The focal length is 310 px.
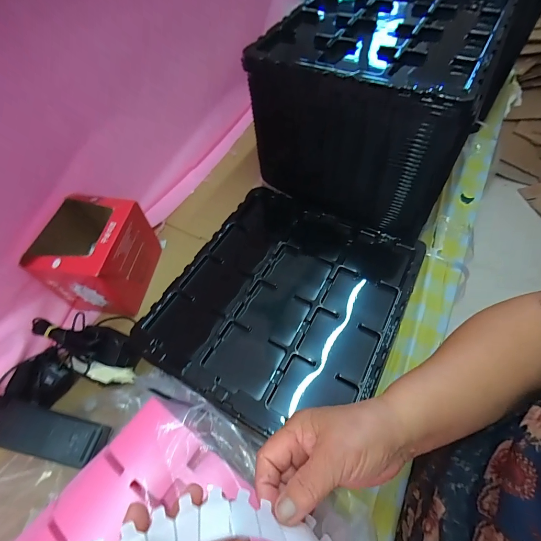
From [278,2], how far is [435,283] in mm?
849

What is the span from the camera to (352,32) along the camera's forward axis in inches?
19.84

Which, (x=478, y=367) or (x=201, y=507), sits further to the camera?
(x=478, y=367)

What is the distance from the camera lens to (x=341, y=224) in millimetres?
546

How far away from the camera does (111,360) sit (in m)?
0.453

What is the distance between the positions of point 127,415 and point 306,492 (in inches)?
12.93

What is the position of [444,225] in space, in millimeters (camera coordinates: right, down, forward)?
(337, -88, 596)

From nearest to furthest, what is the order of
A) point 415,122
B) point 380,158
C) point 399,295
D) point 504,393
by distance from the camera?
point 504,393 < point 415,122 < point 399,295 < point 380,158

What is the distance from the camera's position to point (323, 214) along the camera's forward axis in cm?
56.0

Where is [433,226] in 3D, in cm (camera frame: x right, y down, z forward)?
(31.6, -8.6, 59.5)

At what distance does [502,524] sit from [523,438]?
57 millimetres

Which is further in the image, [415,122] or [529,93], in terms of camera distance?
[529,93]

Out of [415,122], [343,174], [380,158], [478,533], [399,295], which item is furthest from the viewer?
[343,174]

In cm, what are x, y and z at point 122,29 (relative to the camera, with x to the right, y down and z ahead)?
(-42.6, -69.6, 88.6)

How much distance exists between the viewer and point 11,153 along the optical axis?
0.823 meters

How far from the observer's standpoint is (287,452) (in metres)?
0.242

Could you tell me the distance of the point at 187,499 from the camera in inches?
8.21

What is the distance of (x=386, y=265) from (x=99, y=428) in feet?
1.714

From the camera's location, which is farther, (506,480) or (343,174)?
(343,174)

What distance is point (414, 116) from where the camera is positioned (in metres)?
0.398

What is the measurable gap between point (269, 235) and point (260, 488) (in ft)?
1.305

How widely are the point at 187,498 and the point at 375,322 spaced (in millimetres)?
329

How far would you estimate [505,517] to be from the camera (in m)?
0.197
